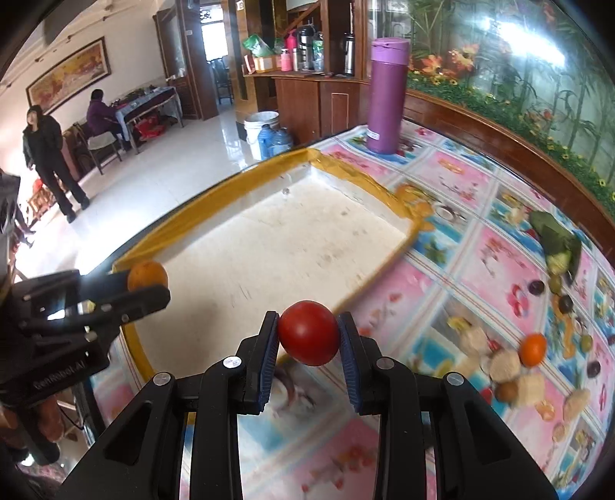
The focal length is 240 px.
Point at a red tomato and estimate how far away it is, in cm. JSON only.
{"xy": [308, 334], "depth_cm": 10.1}
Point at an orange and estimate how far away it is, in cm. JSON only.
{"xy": [148, 273], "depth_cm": 14.0}
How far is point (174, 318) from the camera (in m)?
0.203
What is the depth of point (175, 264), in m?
0.246
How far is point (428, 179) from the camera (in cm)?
33.3
